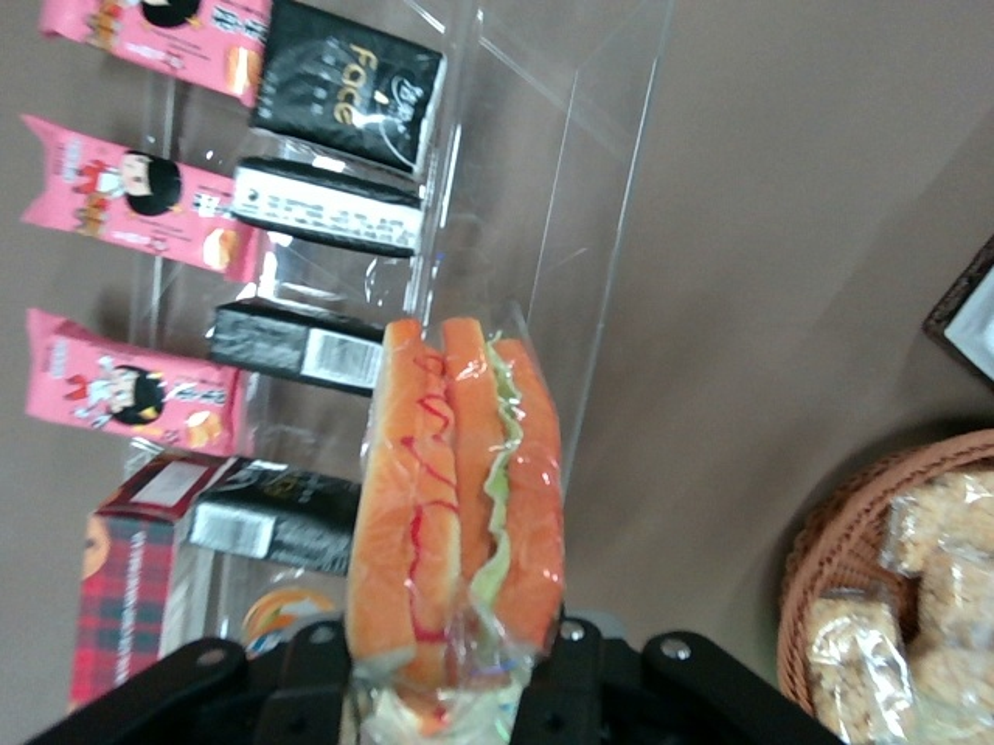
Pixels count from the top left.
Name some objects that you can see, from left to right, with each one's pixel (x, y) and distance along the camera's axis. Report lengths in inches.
pink snack packet: [81, 377], 12.3 in
pink snack packet: [142, 202], 11.7 in
red plaid box: [145, 595], 11.6 in
black packet: [260, 509], 10.3 in
black packet: [297, 342], 9.7 in
black packet: [303, 200], 9.2 in
black packet: [347, 86], 9.7 in
clear plastic tray: [528, 176], 14.9 in
brown wicker basket: [839, 544], 15.5 in

